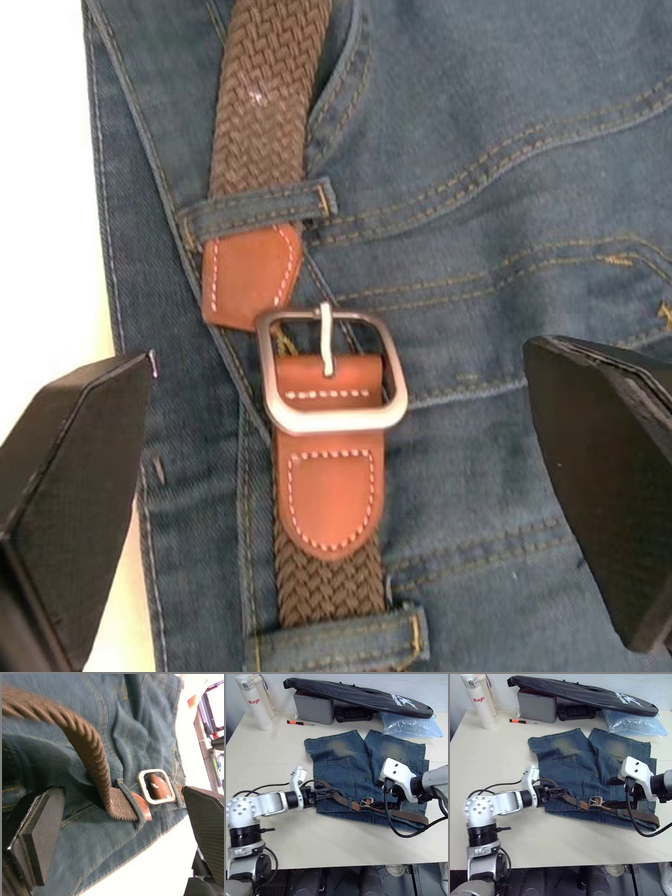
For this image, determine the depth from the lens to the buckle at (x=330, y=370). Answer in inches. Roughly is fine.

About 6 inches.

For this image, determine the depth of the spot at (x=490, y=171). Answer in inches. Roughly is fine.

About 7 inches.

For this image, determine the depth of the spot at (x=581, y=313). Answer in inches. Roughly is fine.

About 7 inches.

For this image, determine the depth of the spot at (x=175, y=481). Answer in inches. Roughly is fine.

About 6 inches.

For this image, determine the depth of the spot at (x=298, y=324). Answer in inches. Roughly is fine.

About 6 inches.

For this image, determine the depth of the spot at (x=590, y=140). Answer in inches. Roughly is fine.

About 8 inches.

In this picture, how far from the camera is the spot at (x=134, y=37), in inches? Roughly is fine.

Estimated at 7 inches.

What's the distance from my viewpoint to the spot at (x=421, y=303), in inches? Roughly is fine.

Approximately 7 inches.

